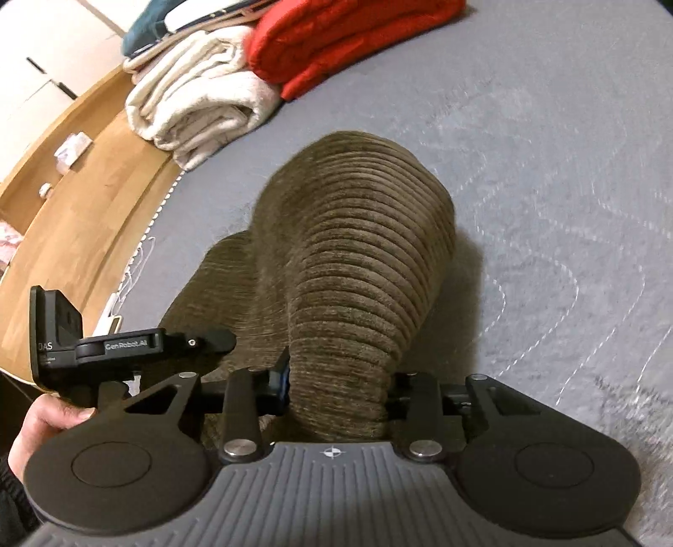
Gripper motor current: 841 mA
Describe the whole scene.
A black and grey gripper is on a ribbed olive-brown cloth resting on a grey fabric surface with wavy stitching. Behind it are folded textiles, including red and cream ones, beside a light wooden surface on the left. Part of a person's hand is visible at the lower left.
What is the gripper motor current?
841 mA
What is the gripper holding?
A ribbed olive-brown fabric
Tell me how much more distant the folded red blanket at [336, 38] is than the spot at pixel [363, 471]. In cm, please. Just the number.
53.4
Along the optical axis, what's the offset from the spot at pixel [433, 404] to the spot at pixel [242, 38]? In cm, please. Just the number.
54.3
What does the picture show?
A gripper holds a ribbed olive-brown cloth over a grey, stitched fabric surface, with folded textiles in the background.
